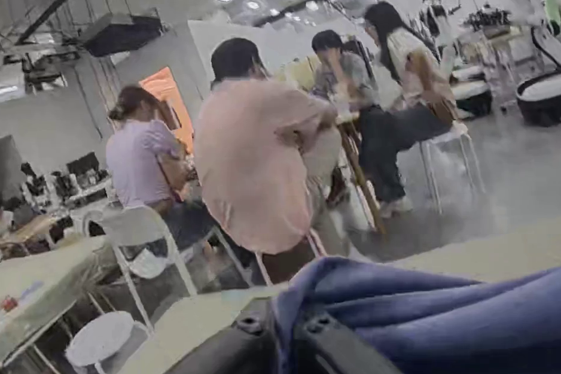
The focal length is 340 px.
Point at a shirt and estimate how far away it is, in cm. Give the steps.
Location: (252, 178)
Edge pixels: (240, 244), (270, 79)
Apparent span = sqrt((270 - 240)^2 + (244 - 79)^2) = 168 px
Real span: about 63.4 cm
Depth = focal length * real span / apparent span = 340 * 63.4 / 168 = 128.3 cm
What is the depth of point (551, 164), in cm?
169.6
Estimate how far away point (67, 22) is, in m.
6.025
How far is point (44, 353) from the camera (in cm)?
120.2
